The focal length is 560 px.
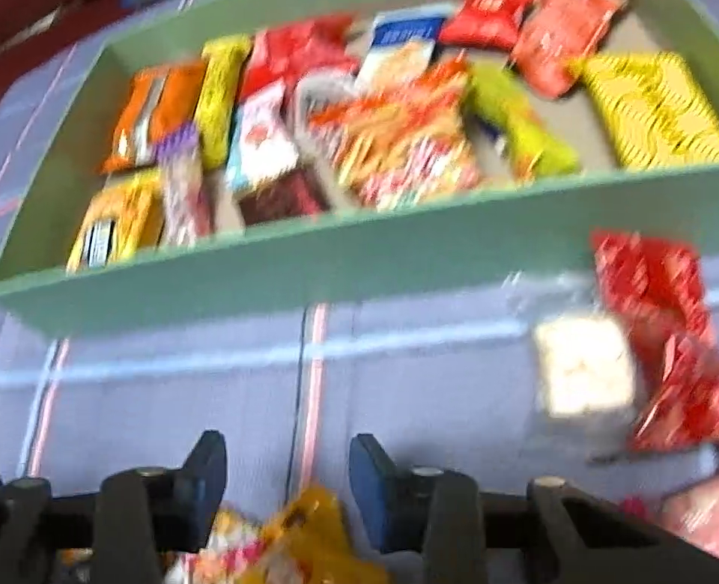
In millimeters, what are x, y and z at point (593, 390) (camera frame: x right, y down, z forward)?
(83, 34, 183)

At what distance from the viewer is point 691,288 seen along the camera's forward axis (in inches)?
7.68

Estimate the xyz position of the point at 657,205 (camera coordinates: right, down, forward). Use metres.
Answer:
(0.112, -0.032, 0.184)

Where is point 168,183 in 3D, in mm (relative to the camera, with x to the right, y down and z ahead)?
(-103, -60, 286)

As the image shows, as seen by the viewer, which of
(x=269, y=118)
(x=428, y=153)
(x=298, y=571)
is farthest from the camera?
(x=269, y=118)

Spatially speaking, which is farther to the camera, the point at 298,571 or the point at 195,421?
the point at 195,421

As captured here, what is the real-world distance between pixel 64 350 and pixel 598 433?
0.273 m

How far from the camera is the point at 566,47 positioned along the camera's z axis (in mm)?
282

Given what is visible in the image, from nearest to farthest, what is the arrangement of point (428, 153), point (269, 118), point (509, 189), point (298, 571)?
point (298, 571) < point (509, 189) < point (428, 153) < point (269, 118)

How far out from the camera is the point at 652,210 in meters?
0.187

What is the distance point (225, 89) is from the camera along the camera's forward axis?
0.339m

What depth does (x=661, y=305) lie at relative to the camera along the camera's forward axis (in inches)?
7.43

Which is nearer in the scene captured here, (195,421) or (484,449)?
(484,449)

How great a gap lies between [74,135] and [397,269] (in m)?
0.249

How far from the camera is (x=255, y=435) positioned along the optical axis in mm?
227

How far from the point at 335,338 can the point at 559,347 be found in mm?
97

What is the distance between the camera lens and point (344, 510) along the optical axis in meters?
0.199

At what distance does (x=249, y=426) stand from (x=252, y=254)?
7.4 centimetres

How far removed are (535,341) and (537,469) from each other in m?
0.048

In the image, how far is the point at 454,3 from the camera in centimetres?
35.2

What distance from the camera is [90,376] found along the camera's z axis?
269mm

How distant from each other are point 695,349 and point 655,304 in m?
0.029
